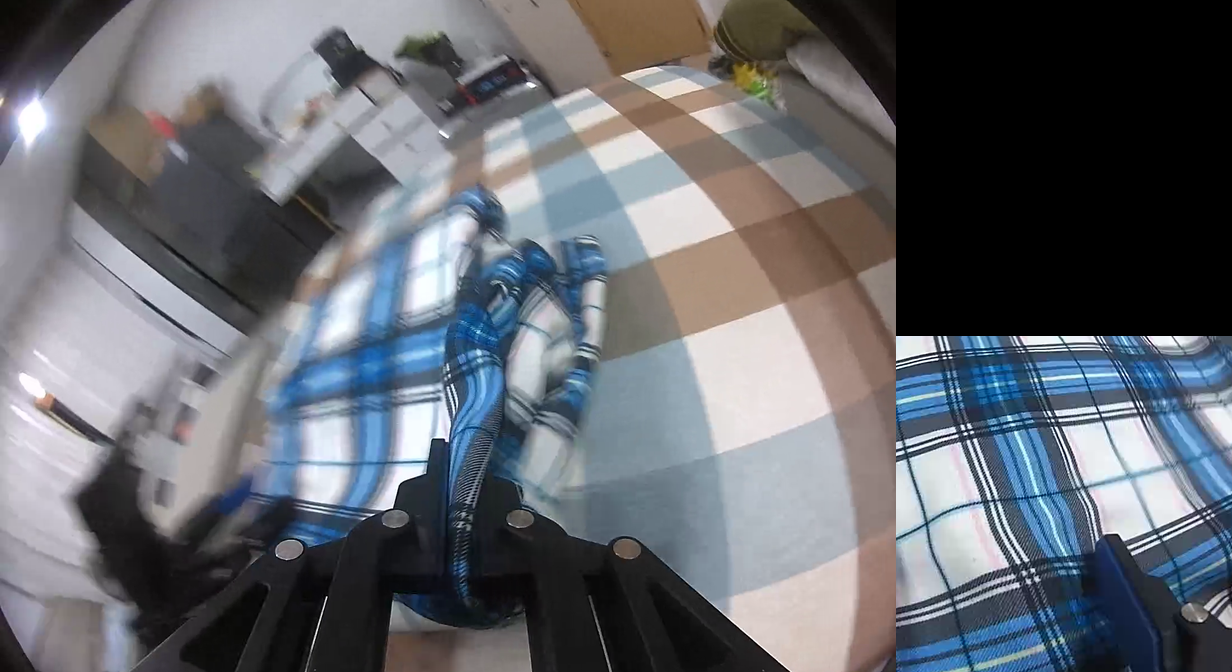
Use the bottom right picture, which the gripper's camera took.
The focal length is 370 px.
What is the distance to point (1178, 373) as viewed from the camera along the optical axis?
0.195 metres

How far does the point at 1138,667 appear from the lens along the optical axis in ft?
0.266

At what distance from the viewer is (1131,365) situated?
180 millimetres

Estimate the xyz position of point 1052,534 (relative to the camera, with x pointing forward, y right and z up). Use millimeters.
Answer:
(118, -3, -10)

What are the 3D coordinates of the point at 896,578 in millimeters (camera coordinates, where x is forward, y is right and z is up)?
(100, -48, -23)

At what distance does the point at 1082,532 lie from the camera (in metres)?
0.123

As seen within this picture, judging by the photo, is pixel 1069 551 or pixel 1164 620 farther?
pixel 1069 551

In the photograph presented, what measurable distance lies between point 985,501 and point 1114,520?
4.6cm

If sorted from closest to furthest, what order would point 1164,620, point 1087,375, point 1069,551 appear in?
point 1164,620, point 1069,551, point 1087,375

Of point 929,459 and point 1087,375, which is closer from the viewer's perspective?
point 929,459

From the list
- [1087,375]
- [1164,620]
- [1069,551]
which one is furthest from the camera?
[1087,375]

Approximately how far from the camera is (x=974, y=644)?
0.312ft

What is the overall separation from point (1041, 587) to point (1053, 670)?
0.025m

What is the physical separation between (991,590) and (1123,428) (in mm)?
90

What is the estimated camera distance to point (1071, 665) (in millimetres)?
100

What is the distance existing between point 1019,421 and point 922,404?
0.123 feet

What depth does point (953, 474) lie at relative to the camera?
0.118m

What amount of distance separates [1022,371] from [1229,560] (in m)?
0.115

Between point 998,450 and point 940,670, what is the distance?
0.076 metres

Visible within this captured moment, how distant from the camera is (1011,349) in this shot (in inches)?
6.13

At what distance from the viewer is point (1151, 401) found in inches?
6.75

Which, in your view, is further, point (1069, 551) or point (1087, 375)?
point (1087, 375)

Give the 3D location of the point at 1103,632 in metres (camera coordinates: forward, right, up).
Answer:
(0.107, 0.013, -0.038)
